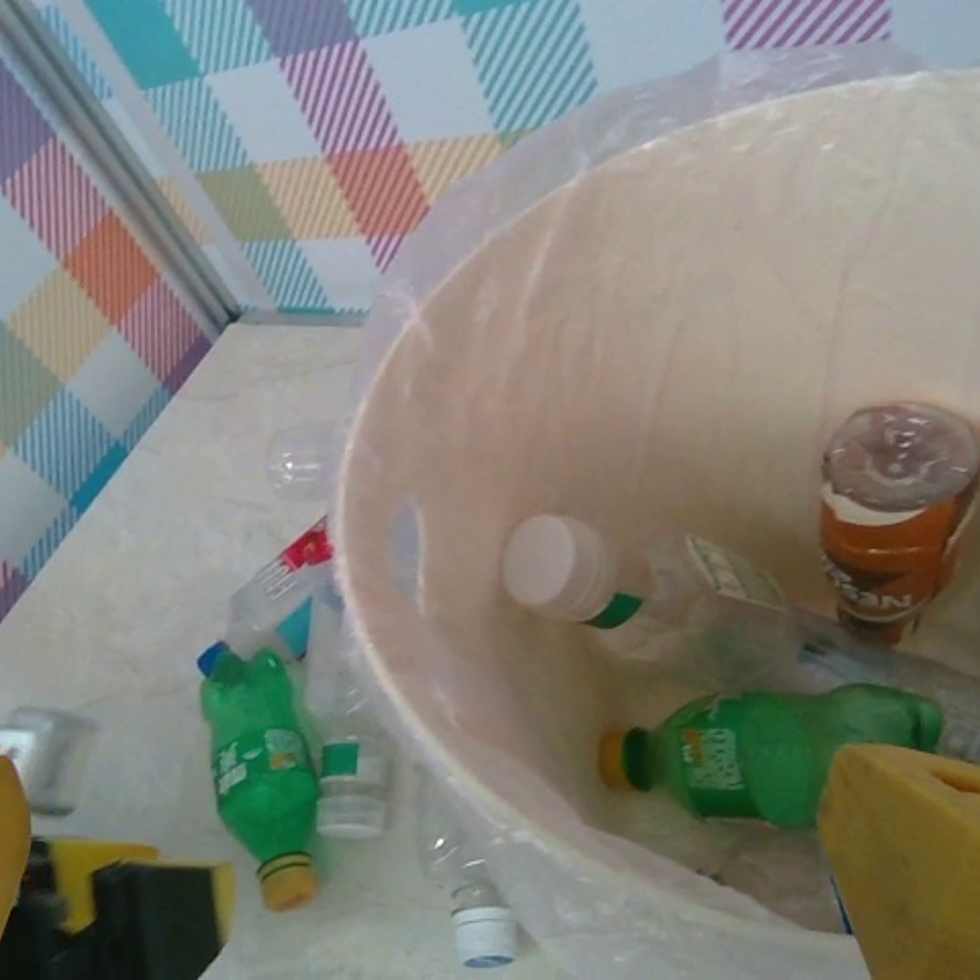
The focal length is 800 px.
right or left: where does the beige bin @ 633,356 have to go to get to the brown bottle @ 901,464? right
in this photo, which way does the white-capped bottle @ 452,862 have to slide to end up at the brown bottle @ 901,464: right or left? right
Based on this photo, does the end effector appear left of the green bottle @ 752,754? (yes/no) yes
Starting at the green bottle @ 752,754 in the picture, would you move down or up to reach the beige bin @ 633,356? up
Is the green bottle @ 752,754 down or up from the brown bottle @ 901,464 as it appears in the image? down
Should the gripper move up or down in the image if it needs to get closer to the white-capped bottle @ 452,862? down
